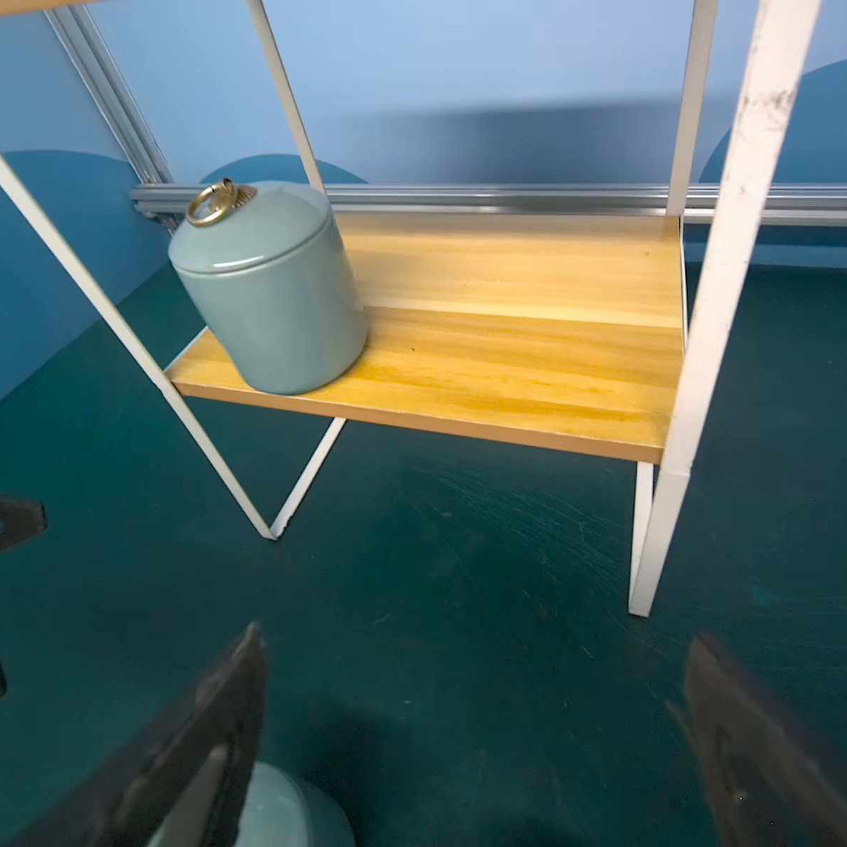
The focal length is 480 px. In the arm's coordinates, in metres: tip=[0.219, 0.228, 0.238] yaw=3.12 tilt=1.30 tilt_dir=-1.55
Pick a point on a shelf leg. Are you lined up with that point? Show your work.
Shelf leg: pixel (783, 27)
Spot straight below the gripper: below the image
Error right in the image ≈ 0.081 m
Error up in the image ≈ 0.095 m
Image right, in the arm's axes = (cos(yaw), sin(yaw)) = (cos(3.12), sin(3.12)) = (-1.000, 0.022)
Image up, in the arm's axes = (-sin(yaw), cos(yaw)) = (-0.022, -1.000)
Move = error right × image right + error up × image up = 0.081 × (-1.000, 0.022) + 0.095 × (-0.022, -1.000) = (-0.083, -0.093) m
Goal = tip + move = (0.219, 0.228) + (-0.083, -0.093) = (0.136, 0.135) m
Length of the move = √((-0.083)² + (-0.093)²) = 0.125 m
Lined up (within 0.02 m)? 0.125 ≥ 0.02, so no
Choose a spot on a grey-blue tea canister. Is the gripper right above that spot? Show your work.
Grey-blue tea canister: pixel (256, 248)
Spot straight below the gripper: below the image
Error right in the image ≈ -0.096 m
Error up in the image ≈ 0.169 m
Image right, in the arm's axes = (cos(yaw), sin(yaw)) = (cos(3.12), sin(3.12)) = (-1.000, 0.022)
Image up, in the arm's axes = (-sin(yaw), cos(yaw)) = (-0.022, -1.000)
Move = error right × image right + error up × image up = -0.096 × (-1.000, 0.022) + 0.169 × (-0.022, -1.000) = (0.092, -0.171) m
Goal = tip + move = (0.219, 0.228) + (0.092, -0.171) = (0.311, 0.057) m
Length of the move = √(0.092² + (-0.171)²) = 0.194 m
Lined up (within 0.02 m)? 0.194 ≥ 0.02, so no
